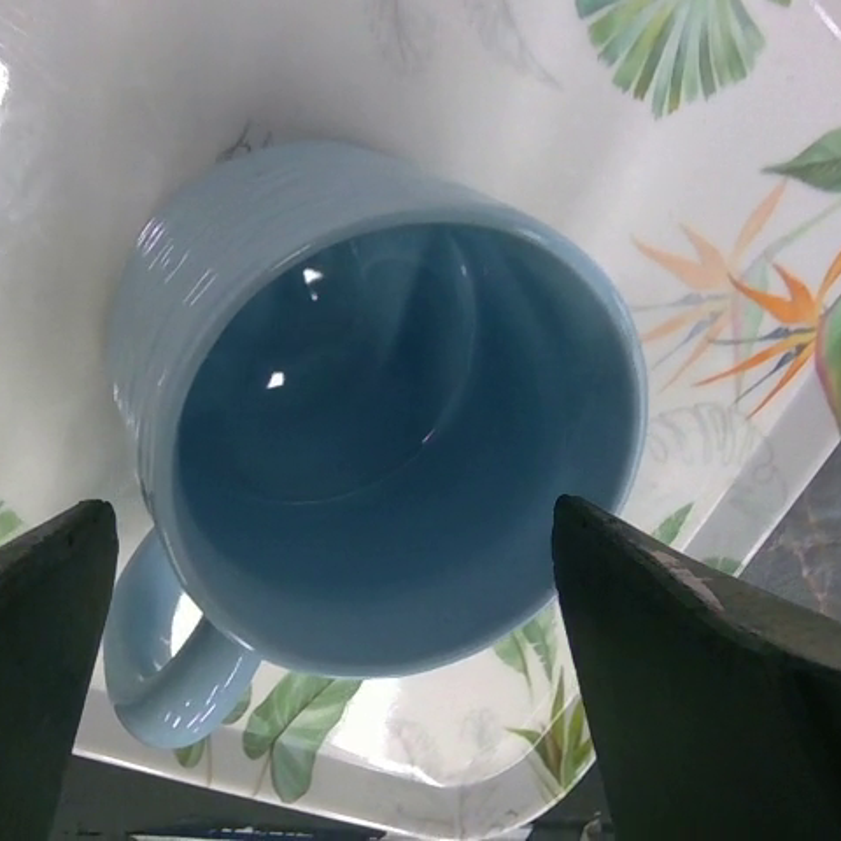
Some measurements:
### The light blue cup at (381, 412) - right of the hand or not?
yes

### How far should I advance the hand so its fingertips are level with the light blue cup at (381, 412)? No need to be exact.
5 cm

